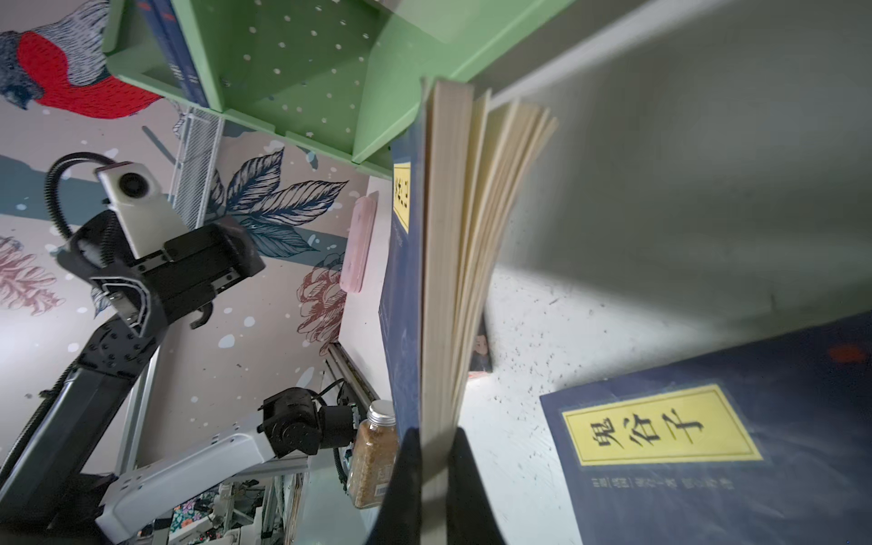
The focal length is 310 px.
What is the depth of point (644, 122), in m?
0.207
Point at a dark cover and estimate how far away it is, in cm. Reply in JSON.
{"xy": [795, 383], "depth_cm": 11.4}
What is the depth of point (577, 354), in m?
0.219
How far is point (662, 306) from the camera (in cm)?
17.9
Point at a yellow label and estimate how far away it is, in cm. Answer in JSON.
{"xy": [679, 426], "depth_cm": 14.7}
